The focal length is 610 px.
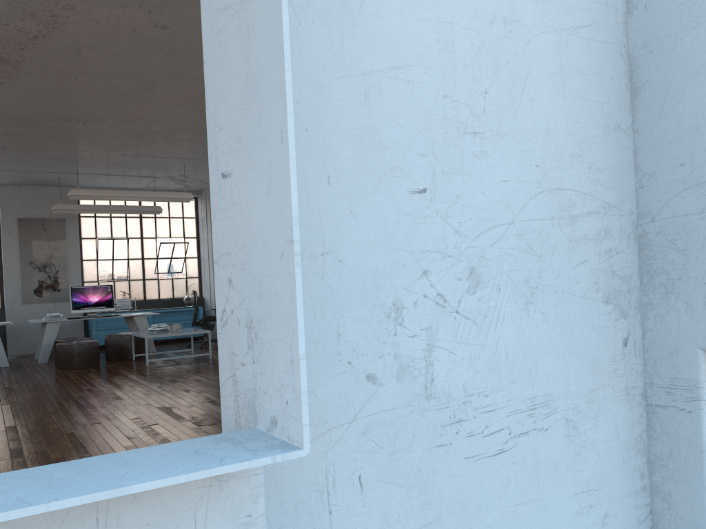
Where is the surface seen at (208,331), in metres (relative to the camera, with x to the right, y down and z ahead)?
(-2.26, 0.79, 9.56)

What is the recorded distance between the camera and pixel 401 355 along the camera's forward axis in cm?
141

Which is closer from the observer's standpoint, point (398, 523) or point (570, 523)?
point (398, 523)

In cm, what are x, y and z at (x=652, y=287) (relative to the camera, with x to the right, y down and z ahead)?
(91, 2, 185)

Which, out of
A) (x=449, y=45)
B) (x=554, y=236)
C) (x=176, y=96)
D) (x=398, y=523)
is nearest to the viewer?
(x=398, y=523)

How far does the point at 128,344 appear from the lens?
9.99m

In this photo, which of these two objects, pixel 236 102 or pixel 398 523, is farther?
pixel 398 523

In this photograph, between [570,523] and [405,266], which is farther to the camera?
[570,523]

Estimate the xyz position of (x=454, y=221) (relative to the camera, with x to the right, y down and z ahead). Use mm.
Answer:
(250, -148, 1501)

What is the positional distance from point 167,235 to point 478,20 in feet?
41.8

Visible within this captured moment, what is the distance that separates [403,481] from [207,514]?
1.82 feet

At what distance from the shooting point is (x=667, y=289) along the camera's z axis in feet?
5.94

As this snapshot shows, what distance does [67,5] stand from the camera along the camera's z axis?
178 inches

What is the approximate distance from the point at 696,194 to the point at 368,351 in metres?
1.08

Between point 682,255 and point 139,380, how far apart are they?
702cm

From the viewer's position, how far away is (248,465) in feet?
2.76

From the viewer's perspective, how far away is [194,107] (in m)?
7.23

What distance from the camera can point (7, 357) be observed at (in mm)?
11301

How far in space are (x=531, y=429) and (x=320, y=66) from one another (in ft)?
3.47

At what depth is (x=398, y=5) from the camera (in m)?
1.43

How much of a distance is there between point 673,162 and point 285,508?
1.44 metres

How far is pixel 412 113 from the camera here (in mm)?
1441

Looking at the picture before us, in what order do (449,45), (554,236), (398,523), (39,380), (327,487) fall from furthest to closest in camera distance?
1. (39,380)
2. (554,236)
3. (449,45)
4. (398,523)
5. (327,487)
